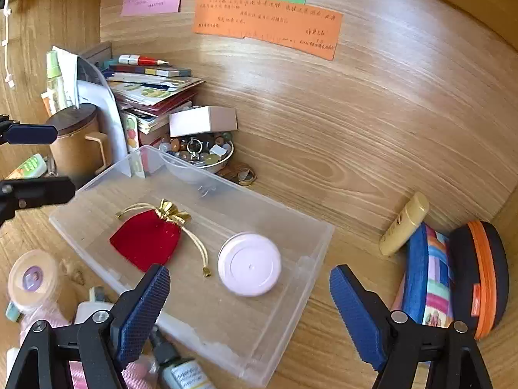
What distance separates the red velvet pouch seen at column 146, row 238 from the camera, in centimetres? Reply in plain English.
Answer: The depth of the red velvet pouch seen at column 146, row 238 is 25.6 centimetres.
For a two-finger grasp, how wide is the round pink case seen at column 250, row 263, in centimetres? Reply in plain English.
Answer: In reality, the round pink case seen at column 250, row 263 is 6.1 centimetres wide.
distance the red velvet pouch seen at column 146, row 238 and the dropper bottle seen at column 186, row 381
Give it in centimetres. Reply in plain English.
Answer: The estimated distance from the dropper bottle seen at column 186, row 381 to the red velvet pouch seen at column 146, row 238 is 16.6 centimetres.
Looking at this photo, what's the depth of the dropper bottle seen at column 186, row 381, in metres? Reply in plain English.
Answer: Relative to the camera, the dropper bottle seen at column 186, row 381 sits at a depth of 0.142 metres.
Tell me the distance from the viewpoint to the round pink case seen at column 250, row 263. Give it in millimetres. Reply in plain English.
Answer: The round pink case seen at column 250, row 263 has a depth from the camera of 219 millimetres.
